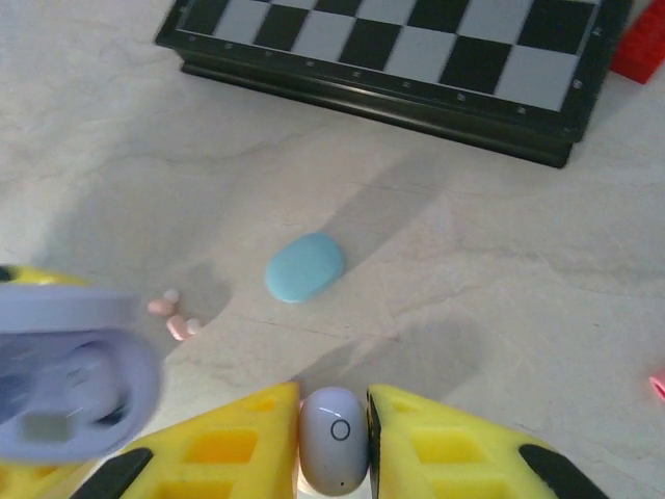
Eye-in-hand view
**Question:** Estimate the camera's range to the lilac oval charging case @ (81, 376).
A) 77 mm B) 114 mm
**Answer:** B)

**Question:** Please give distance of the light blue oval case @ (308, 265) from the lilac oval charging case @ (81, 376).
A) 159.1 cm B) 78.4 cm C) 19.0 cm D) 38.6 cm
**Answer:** C)

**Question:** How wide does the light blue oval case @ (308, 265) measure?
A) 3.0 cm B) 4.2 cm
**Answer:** B)

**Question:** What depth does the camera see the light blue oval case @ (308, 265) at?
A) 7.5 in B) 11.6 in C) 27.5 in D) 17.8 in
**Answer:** B)

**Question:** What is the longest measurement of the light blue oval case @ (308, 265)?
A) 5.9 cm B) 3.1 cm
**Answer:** A)

